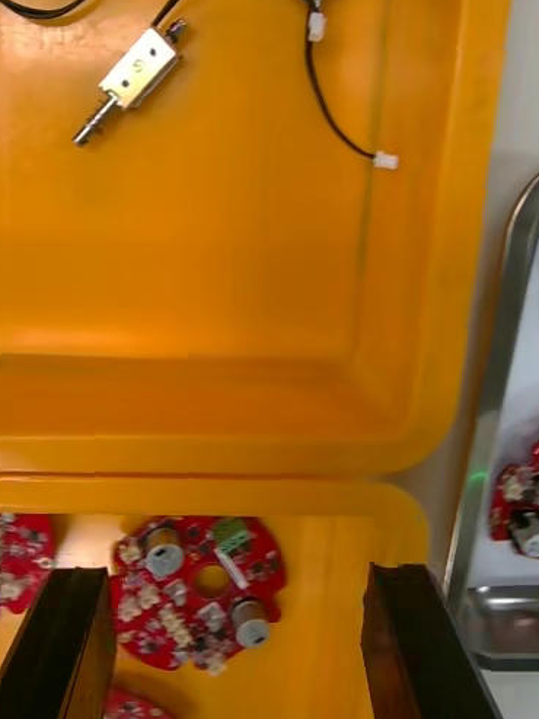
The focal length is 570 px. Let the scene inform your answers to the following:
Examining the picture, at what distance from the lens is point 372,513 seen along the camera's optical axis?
221mm

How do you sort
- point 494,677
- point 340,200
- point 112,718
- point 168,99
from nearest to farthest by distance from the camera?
1. point 168,99
2. point 340,200
3. point 112,718
4. point 494,677

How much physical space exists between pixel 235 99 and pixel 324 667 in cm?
28.8

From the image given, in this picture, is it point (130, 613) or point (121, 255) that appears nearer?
point (121, 255)

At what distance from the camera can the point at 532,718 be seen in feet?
1.19

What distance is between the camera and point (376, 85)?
227 mm

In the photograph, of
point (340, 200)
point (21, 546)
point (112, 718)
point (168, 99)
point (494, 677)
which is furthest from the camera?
point (494, 677)

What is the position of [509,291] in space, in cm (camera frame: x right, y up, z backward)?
(9.8, 2.8, -23.7)

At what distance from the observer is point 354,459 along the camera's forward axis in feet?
0.69

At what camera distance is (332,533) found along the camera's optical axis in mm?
299

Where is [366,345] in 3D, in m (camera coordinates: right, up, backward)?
(0.042, 0.006, -0.253)

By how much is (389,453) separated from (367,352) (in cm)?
5.3

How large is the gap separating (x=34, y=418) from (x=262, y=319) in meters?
0.10

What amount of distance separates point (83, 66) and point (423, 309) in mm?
160

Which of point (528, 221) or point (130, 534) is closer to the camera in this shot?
point (528, 221)

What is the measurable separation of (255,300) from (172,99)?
0.09 meters

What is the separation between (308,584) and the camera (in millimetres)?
310

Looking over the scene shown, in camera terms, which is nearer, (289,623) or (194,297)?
(194,297)

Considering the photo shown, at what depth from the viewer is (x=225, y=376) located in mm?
249

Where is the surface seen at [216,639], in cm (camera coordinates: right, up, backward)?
(-2.8, -14.3, -30.3)

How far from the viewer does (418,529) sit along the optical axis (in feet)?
0.74

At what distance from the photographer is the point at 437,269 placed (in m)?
0.19

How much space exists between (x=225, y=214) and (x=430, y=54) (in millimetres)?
99
